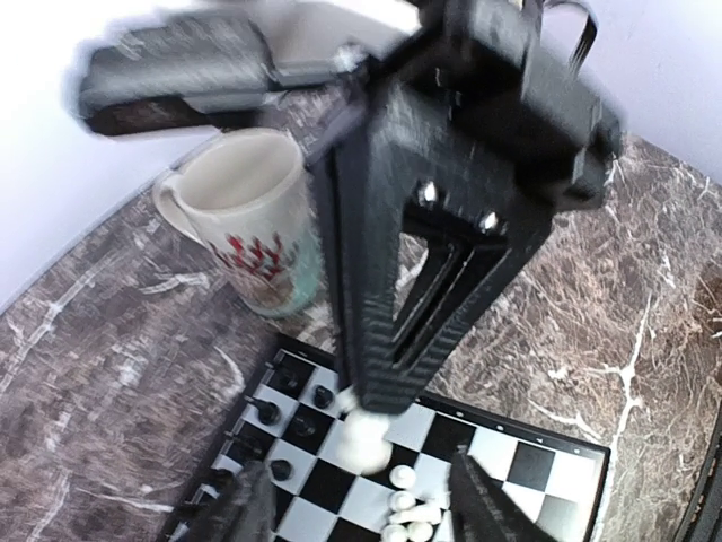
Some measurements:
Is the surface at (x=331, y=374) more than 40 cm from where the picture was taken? No
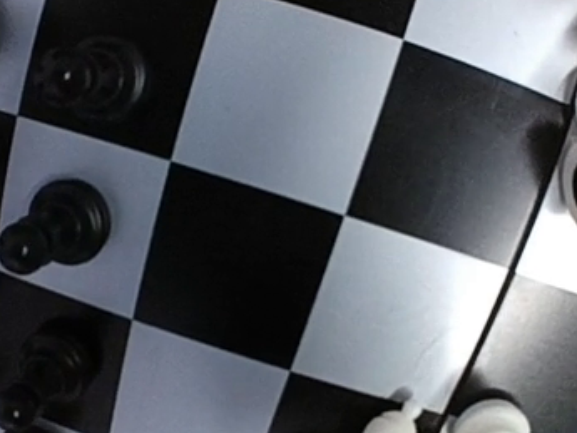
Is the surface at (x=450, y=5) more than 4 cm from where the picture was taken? Yes
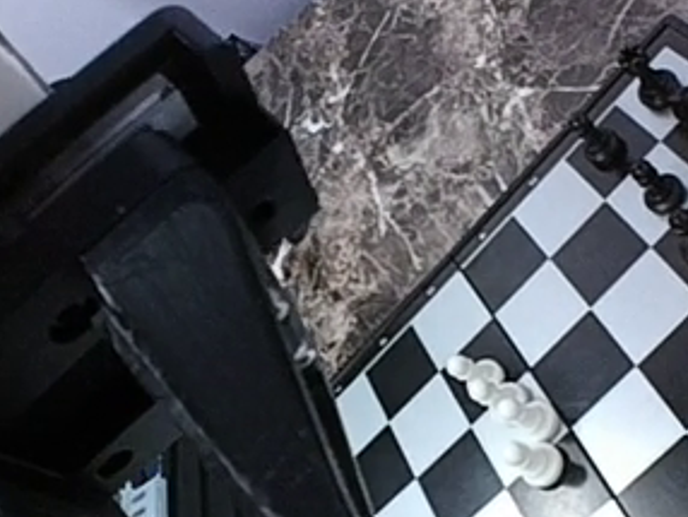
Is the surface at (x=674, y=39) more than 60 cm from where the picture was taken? No
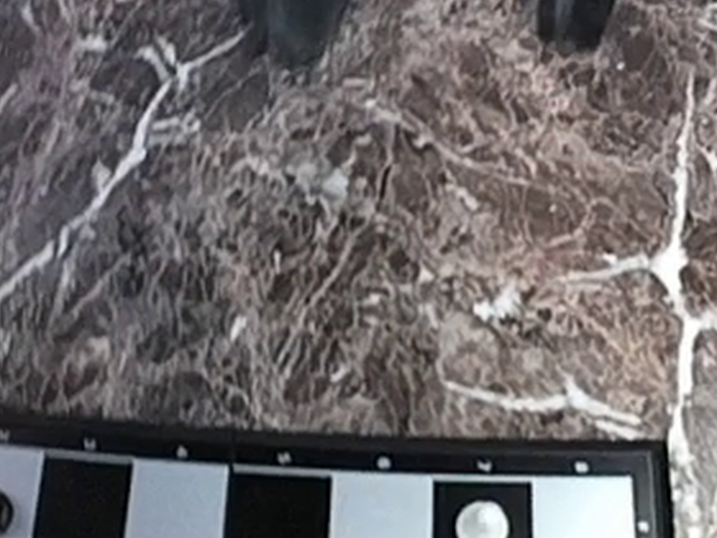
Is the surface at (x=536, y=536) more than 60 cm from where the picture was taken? No
